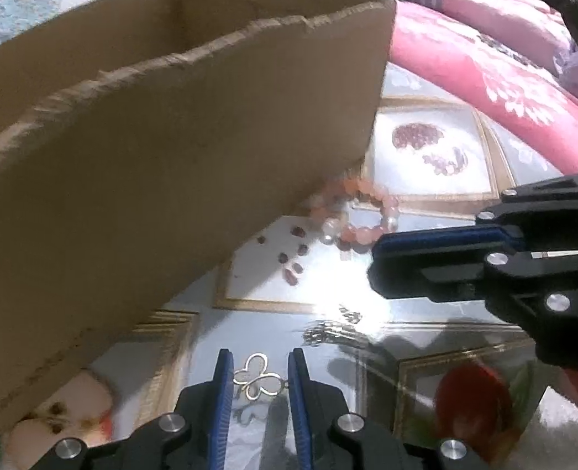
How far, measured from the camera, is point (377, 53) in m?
0.163

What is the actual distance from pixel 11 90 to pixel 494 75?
47.5 cm

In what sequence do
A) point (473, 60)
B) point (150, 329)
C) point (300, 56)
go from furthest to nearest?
point (473, 60) > point (150, 329) > point (300, 56)

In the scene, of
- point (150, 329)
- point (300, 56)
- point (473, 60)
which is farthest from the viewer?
point (473, 60)

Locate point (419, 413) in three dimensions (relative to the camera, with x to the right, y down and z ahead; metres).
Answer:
(0.058, 0.075, 0.125)

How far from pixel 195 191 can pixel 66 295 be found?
0.062 metres

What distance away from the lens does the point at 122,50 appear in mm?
246

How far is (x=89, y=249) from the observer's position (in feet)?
0.322

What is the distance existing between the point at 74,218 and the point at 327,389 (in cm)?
9.2

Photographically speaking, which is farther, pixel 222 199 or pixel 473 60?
pixel 473 60

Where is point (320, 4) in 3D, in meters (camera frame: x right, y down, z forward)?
(0.023, -0.147, 0.179)

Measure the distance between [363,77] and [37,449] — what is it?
24.7 cm

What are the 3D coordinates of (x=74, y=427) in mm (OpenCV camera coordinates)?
(-94, 83, 110)

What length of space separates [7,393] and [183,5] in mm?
327

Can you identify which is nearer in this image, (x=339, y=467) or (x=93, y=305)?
(x=339, y=467)

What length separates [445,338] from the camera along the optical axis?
149mm

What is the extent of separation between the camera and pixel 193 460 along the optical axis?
6.3 centimetres

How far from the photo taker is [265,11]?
20.9 cm

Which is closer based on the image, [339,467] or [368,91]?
[339,467]

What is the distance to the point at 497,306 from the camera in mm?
89

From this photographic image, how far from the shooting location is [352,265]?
17.3 cm

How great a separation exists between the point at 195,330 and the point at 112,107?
10.4 centimetres

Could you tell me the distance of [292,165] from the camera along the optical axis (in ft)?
0.550
